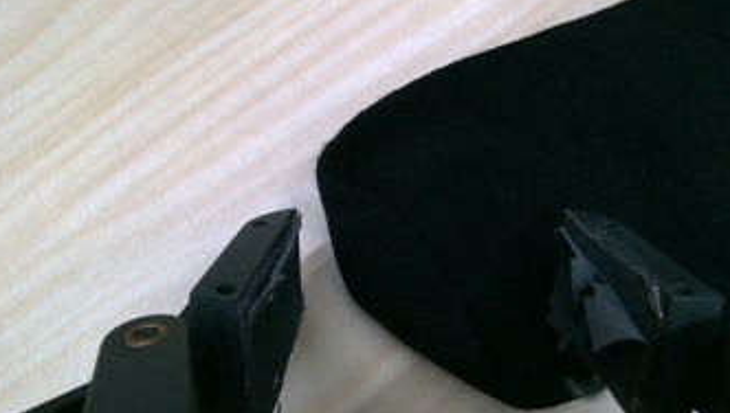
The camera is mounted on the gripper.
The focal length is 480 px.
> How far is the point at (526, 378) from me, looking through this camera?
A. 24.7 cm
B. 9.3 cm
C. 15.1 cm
B
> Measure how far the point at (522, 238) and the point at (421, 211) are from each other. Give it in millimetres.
22 mm
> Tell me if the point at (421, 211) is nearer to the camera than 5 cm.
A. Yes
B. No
B
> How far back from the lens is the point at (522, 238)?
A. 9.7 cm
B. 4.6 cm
A
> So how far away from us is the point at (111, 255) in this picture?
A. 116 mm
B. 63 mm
A
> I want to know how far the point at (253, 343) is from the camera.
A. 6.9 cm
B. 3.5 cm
A
